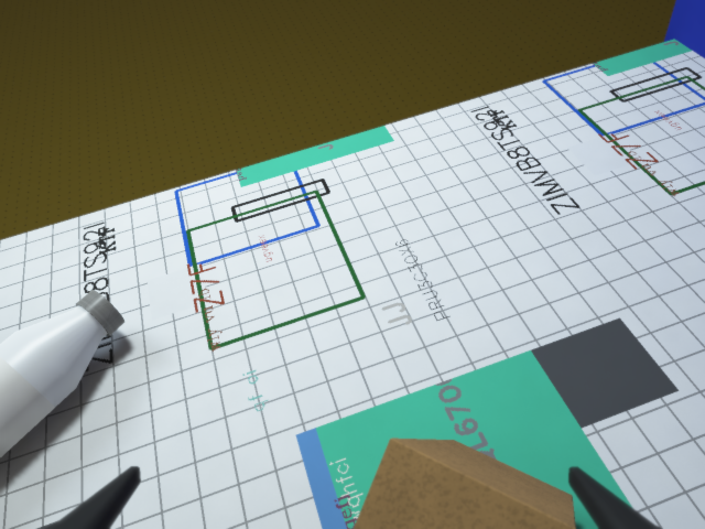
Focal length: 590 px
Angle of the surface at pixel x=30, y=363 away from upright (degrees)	55
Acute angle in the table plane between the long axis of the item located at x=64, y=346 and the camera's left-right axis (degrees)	53
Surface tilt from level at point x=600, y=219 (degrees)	0
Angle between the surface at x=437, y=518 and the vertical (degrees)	63
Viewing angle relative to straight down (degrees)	42
